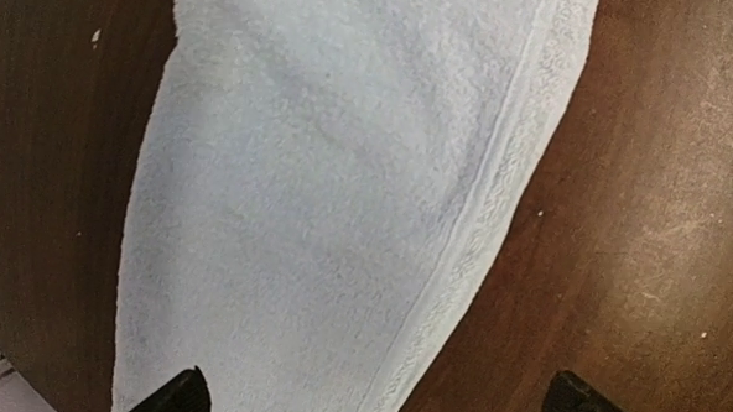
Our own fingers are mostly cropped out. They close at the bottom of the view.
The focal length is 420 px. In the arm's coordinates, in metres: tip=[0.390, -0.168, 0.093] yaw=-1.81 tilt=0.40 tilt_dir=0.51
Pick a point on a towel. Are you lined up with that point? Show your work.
Towel: at (377, 62)
Spot straight below the gripper: (429, 286)
Offset right in the image ≈ -0.023 m
Offset up in the image ≈ 0.092 m
Image right, in the arm's axes = (cos(yaw), sin(yaw)) = (cos(-1.81), sin(-1.81)) = (-0.237, -0.972)
Image up, in the arm's axes = (-sin(yaw), cos(yaw)) = (0.972, -0.237)
Move = offset right × image right + offset up × image up = -0.023 × (-0.237, -0.972) + 0.092 × (0.972, -0.237) = (0.095, 0.001) m
New position = tip + move = (0.390, -0.168) + (0.095, 0.001) = (0.485, -0.167) m
Distance to move = √(0.095² + 0.001²) = 0.095 m
Lined up (within 0.02 m)? 0.095 ≥ 0.02, so no
